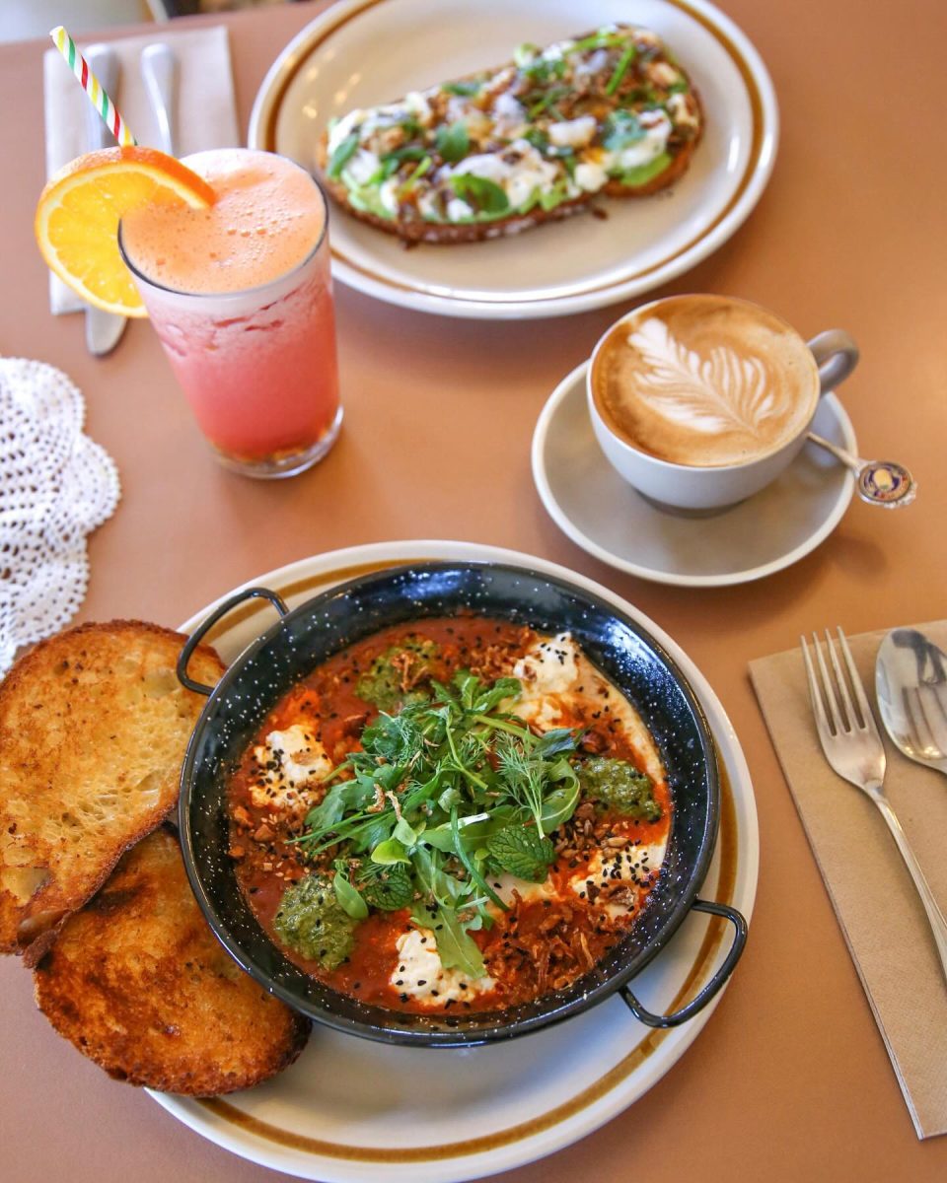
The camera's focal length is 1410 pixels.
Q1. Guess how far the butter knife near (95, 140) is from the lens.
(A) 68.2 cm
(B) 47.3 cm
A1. (A) 68.2 cm

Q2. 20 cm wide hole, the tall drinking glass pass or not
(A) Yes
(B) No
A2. (A) Yes

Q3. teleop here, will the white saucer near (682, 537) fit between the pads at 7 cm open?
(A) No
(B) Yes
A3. (A) No

